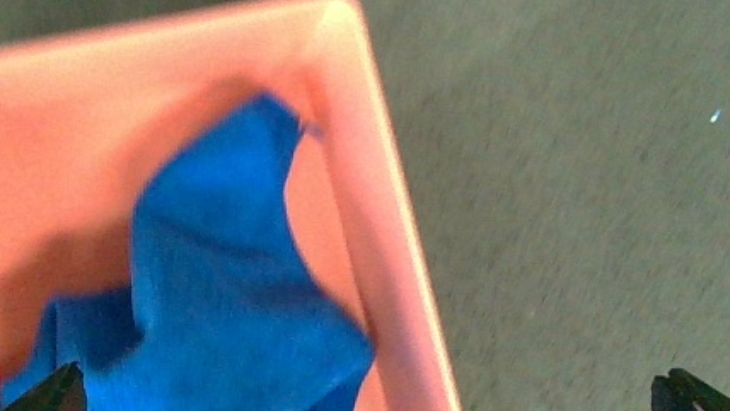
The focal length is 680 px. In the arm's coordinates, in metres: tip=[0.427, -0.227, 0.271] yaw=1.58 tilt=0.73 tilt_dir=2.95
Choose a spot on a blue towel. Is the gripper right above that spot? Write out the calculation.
Blue towel: pixel (214, 382)
Going straight down, the gripper lands at: (234, 371)
Offset right in the image ≈ -0.009 m
Offset up in the image ≈ -0.005 m
Image right, in the arm's axes = (cos(yaw), sin(yaw)) = (cos(1.58), sin(1.58)) = (-0.009, 1.000)
Image up, in the arm's axes = (-sin(yaw), cos(yaw)) = (-1.000, -0.009)
Move = offset right * image right + offset up * image up = -0.009 * (-0.009, 1.000) + (-0.005) * (-1.000, -0.009) = (0.005, -0.009) m
New position = tip + move = (0.427, -0.227) + (0.005, -0.009) = (0.432, -0.236) m
Length of the move = sqrt(0.005^2 + (-0.009)^2) = 0.010 m
Lined up (within 0.02 m)? 0.010 < 0.02, so yes
